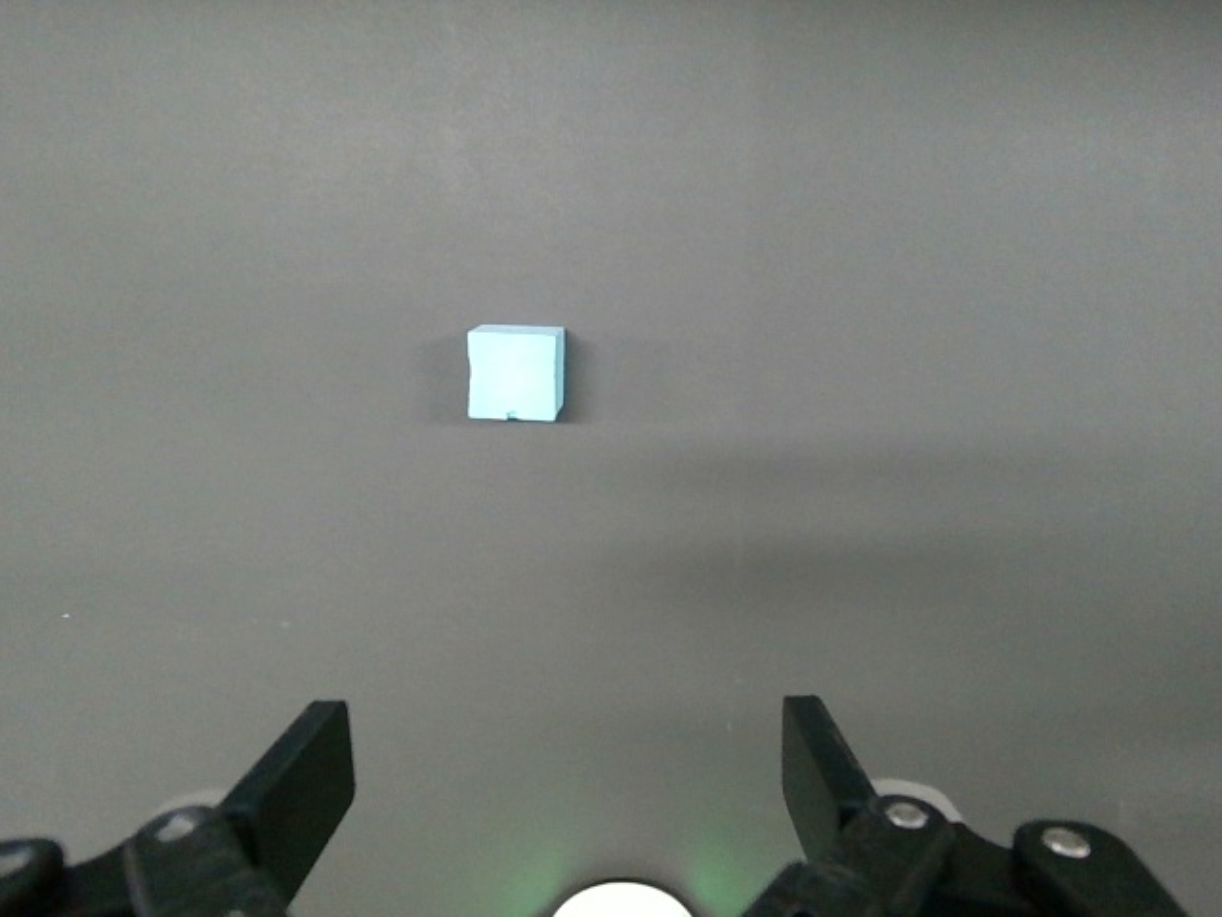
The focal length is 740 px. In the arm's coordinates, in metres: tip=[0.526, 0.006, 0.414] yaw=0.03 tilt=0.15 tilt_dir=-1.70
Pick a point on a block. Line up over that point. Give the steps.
Block: at (516, 358)
Spot straight below the gripper: (615, 419)
Offset right in the picture ≈ -0.064 m
Offset up in the picture ≈ 0.054 m
Picture right, in the arm's axes = (cos(yaw), sin(yaw)) = (cos(0.03), sin(0.03)) = (1.000, 0.030)
Picture up, in the arm's axes = (-sin(yaw), cos(yaw)) = (-0.030, 1.000)
Move = offset right · picture right + offset up · picture up = -0.064 · (1.000, 0.030) + 0.054 · (-0.030, 1.000) = (-0.066, 0.052) m
Goal = tip + move = (0.526, 0.006) + (-0.066, 0.052) = (0.460, 0.058) m
Distance to move = √((-0.066)² + 0.052²) = 0.084 m
Lined up before moving (within 0.02 m)? 0.084 ≥ 0.02, so no
